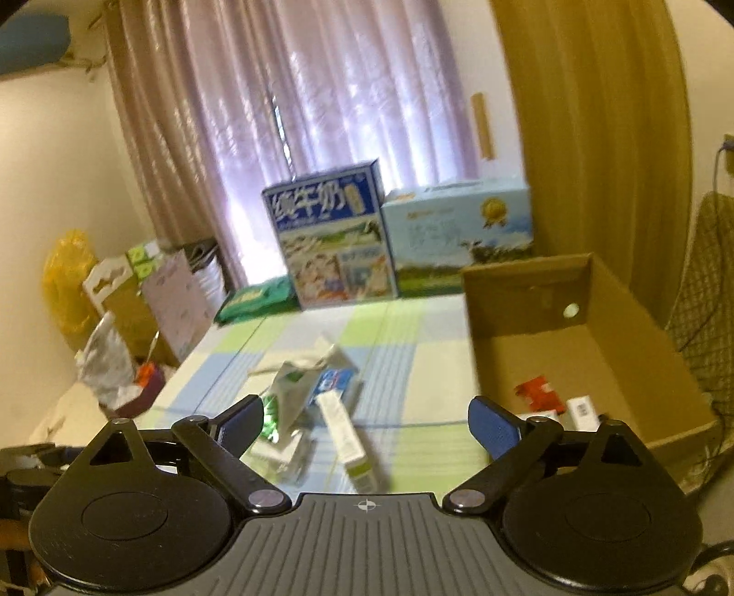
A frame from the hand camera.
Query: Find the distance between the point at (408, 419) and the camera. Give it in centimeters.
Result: 43.8
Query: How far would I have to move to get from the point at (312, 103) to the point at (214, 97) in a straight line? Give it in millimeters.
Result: 504
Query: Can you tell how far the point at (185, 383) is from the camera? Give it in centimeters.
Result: 61.7
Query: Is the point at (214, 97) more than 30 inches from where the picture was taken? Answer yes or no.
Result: yes
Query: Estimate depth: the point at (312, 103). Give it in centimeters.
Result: 131.8
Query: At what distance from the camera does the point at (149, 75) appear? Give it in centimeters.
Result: 124.0
